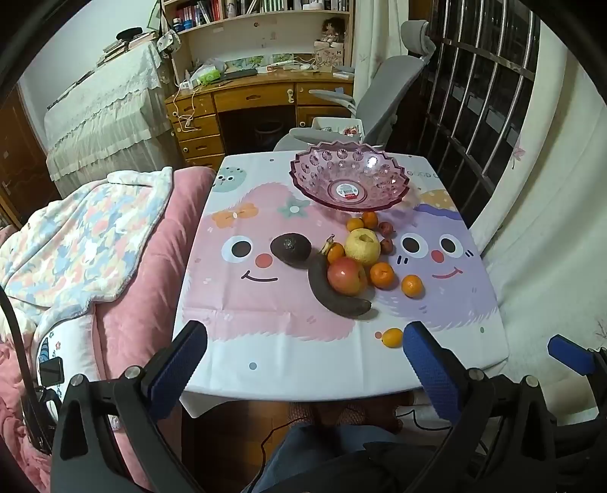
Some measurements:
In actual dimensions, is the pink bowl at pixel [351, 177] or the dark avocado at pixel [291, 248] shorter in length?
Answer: the dark avocado
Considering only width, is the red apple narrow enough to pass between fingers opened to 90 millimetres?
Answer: yes
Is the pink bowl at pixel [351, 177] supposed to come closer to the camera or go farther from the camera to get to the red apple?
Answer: closer
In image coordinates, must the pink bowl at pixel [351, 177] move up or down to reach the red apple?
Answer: down
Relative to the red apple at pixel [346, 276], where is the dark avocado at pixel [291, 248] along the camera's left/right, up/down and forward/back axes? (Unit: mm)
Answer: left: 89 millimetres, then up: 45 millimetres, then forward: 44 millimetres
